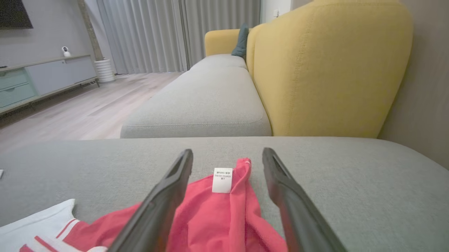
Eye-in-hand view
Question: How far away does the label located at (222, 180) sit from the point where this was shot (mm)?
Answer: approx. 230 millimeters

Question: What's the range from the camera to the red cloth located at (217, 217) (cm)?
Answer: approx. 20.0 centimeters

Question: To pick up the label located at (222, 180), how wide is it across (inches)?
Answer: approx. 1.0 inches

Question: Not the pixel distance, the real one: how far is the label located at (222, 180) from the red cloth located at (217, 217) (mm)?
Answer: approx. 47 millimeters

